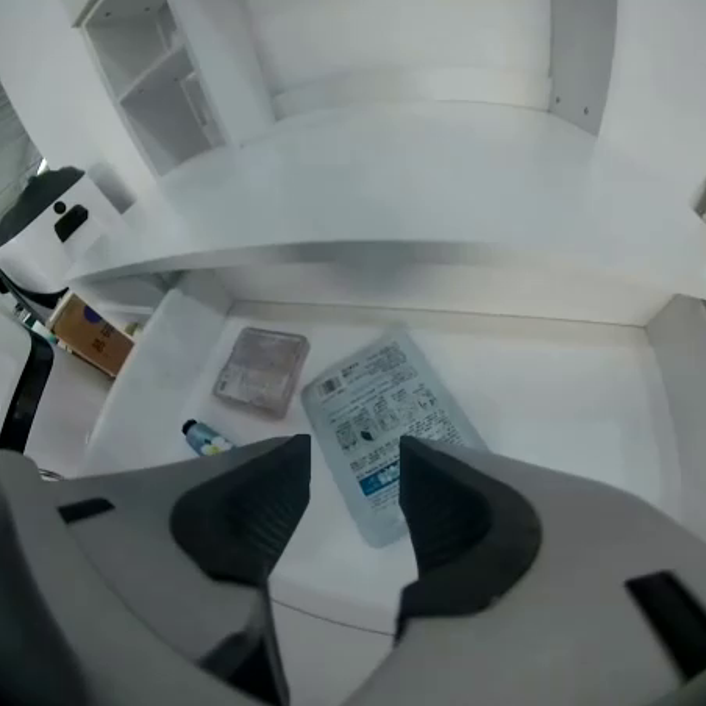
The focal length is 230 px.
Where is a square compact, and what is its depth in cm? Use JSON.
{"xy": [261, 372], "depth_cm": 22.6}
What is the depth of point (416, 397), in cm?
19.3
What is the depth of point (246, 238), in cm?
14.8
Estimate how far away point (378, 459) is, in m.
0.169
